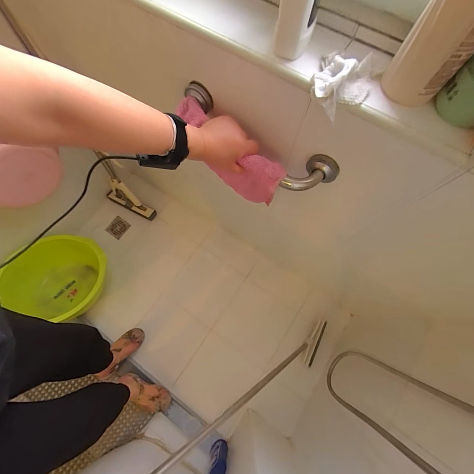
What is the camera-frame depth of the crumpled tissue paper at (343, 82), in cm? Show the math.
Opposite edges: (314, 73), (381, 73)
Physical span parallel to the image plane ≈ 8.7 cm
Span in the image = 381 - 314 = 67 px
Focal length ≈ 230 px
Distance = focal length · physical span / span in the image = 230 · 8.7 / 67 = 29.9 cm
